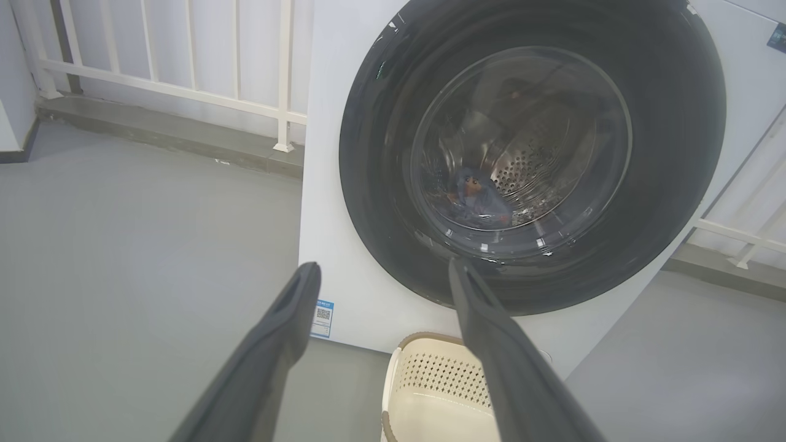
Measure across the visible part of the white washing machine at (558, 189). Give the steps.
True size ~ 60.6 cm
Endpoints: (303, 189), (720, 189)
Size in the image = 720 - 303 = 417 px
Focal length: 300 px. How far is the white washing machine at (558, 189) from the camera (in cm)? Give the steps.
Distance = focal length * true size / size in the image = 300 * 60.6 / 417 = 43.6 cm
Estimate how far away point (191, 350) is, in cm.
58.1
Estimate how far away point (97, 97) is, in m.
1.397
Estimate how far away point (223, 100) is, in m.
1.237
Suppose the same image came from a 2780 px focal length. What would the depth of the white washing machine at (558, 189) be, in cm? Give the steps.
Distance = focal length * true size / size in the image = 2780 * 60.6 / 417 = 404.0 cm
